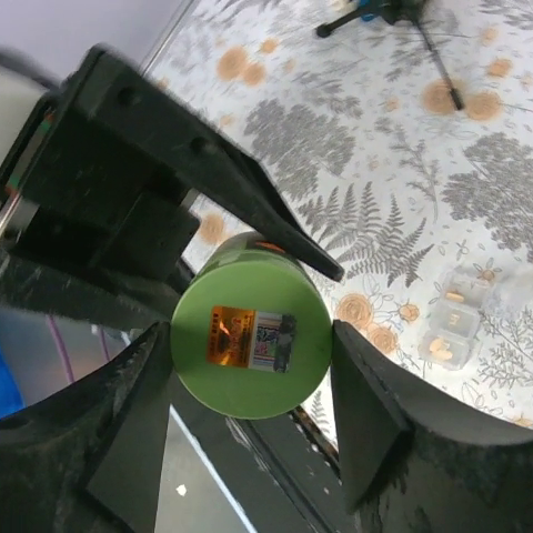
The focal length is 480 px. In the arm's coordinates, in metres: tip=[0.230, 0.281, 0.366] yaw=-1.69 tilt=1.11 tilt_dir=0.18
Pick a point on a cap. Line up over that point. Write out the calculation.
Cap: pixel (223, 379)
Going straight down, the gripper lands at: (449, 340)
Error right in the picture ~ -0.005 m
Error up in the picture ~ -0.015 m
Picture right, in the arm's axes = (cos(yaw), sin(yaw)) = (cos(-1.69), sin(-1.69)) = (-0.119, -0.993)
Picture up, in the arm's axes = (-sin(yaw), cos(yaw)) = (0.993, -0.119)
Move = error right * picture right + error up * picture up = -0.005 * (-0.119, -0.993) + (-0.015) * (0.993, -0.119) = (-0.014, 0.007) m
New position = tip + move = (0.230, 0.281) + (-0.014, 0.007) = (0.216, 0.288) m
Length of the move = sqrt((-0.014)**2 + 0.007**2) = 0.016 m
Lined up to begin with (within 0.02 m)? 0.016 < 0.02, so yes
